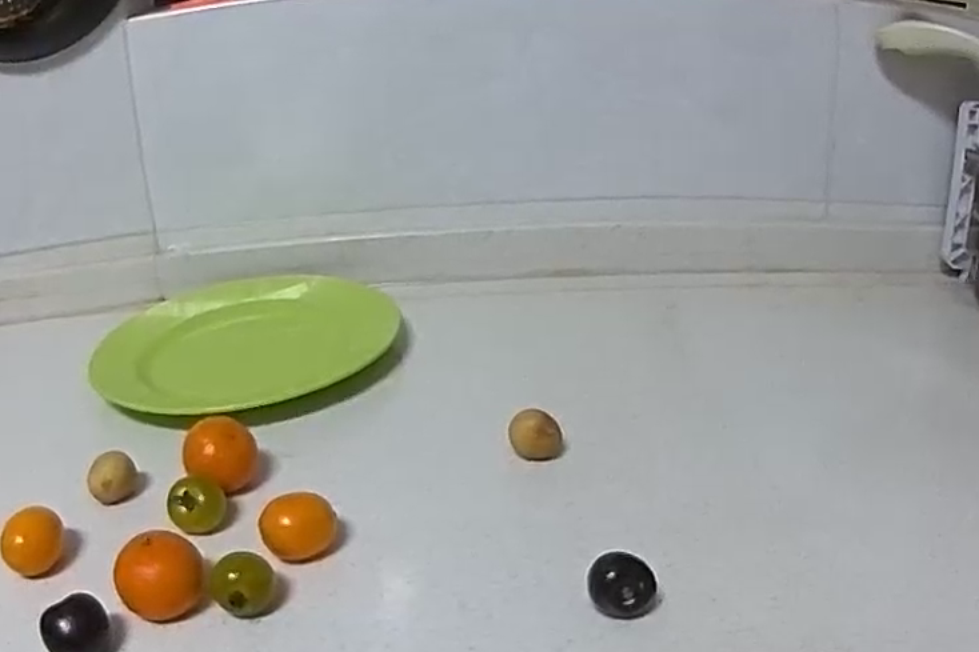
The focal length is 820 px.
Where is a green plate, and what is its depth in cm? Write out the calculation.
Position in the image: (242, 342)
Opposite edges: (88, 375), (399, 313)
Span in pixels = √((399 - 88)² + (375 - 313)²) = 317 px
Physical span ≈ 21.8 cm
Distance from the camera = focal length × physical span / span in pixels = 820 × 21.8 / 317 = 56.4 cm
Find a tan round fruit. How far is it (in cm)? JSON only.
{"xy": [531, 432], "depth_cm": 42.1}
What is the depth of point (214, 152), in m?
0.624
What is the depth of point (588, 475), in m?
0.417
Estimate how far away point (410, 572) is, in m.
0.360
